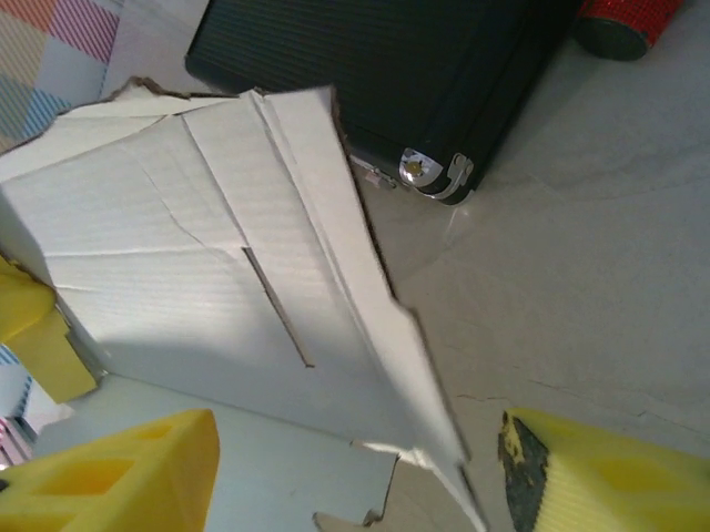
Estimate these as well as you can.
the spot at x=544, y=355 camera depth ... 22.2 cm
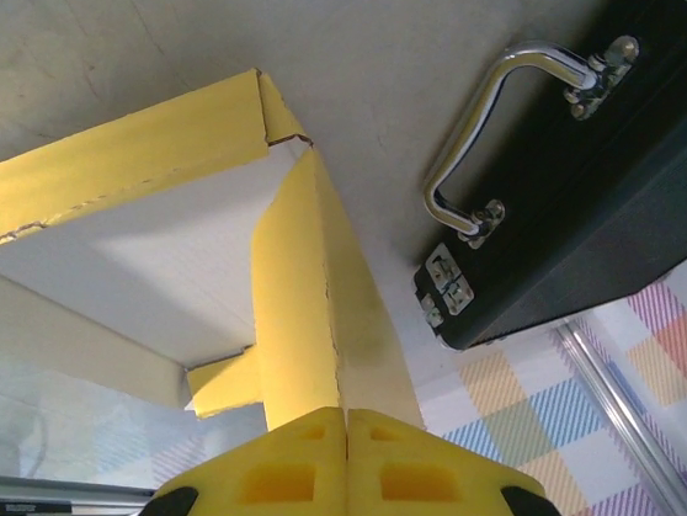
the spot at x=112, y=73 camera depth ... 14.1 cm
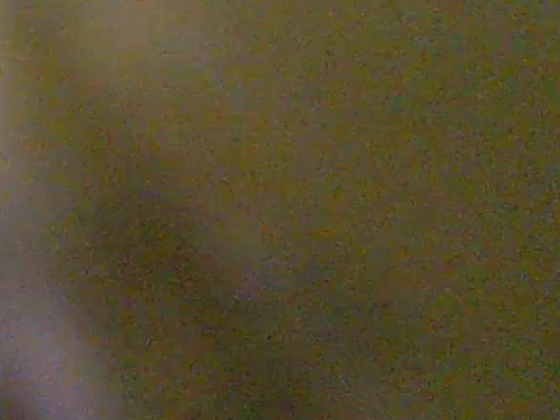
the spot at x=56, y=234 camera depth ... 13.9 cm
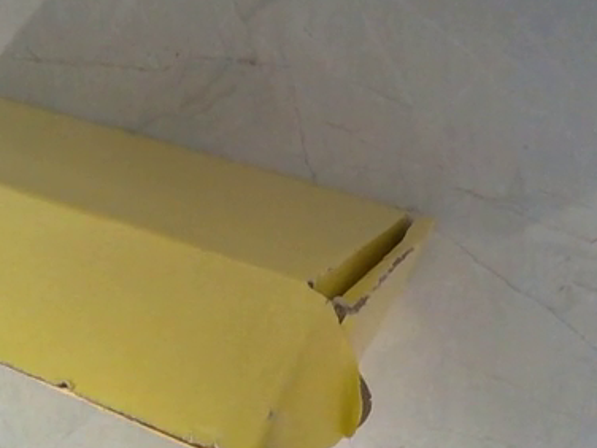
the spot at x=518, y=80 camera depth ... 21.8 cm
